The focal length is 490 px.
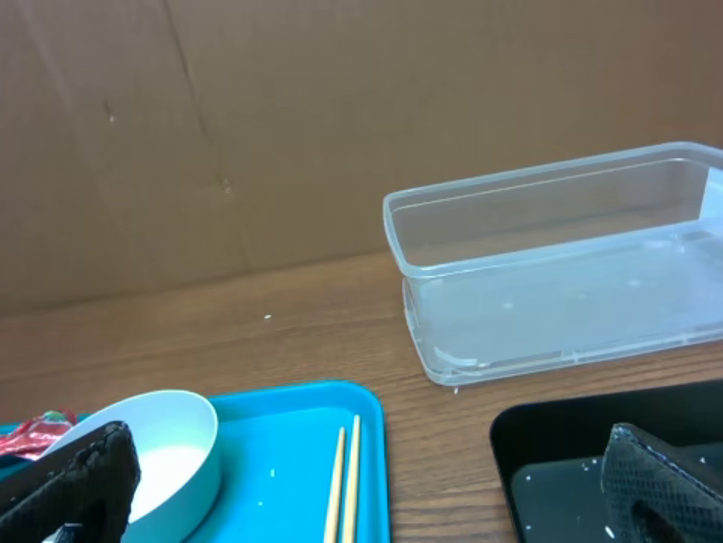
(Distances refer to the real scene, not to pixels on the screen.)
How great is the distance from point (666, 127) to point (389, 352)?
1.457 ft

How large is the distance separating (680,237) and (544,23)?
31.2cm

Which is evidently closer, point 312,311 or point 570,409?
point 570,409

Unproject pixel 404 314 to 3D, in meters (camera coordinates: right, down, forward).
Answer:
(0.043, 0.043, 0.491)

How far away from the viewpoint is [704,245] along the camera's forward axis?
0.338 m

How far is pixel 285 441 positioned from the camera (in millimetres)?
354

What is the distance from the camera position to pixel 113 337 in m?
0.561

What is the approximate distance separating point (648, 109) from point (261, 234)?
1.614 ft

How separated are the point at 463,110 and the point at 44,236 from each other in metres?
0.542

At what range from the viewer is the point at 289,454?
34.0 cm

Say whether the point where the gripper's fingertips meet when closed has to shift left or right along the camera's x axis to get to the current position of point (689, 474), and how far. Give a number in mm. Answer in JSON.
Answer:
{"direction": "right", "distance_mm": 47}

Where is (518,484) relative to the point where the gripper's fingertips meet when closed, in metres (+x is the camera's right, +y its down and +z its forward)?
(0.092, 0.091, 0.191)

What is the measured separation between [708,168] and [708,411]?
269mm

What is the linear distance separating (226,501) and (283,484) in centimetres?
3.8

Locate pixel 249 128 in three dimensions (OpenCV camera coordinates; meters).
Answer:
(-0.130, -0.165, 0.567)

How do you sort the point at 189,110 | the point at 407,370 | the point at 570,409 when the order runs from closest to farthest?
the point at 570,409
the point at 407,370
the point at 189,110

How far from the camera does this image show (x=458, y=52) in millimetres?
535

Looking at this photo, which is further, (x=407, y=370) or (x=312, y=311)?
(x=312, y=311)

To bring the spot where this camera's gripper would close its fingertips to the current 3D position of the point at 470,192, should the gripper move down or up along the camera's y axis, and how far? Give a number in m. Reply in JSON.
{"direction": "up", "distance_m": 0.112}

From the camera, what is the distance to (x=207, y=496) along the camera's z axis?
0.301m

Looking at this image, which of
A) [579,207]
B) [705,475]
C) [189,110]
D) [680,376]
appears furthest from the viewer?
[189,110]

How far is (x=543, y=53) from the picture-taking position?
1.763 feet

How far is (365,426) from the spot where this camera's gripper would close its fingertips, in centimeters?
26.1

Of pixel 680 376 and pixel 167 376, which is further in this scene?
pixel 167 376

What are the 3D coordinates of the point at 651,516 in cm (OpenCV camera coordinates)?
(4.8, 4.1, 8.0)

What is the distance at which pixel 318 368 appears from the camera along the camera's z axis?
43.4cm

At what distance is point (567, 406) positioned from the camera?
0.930ft
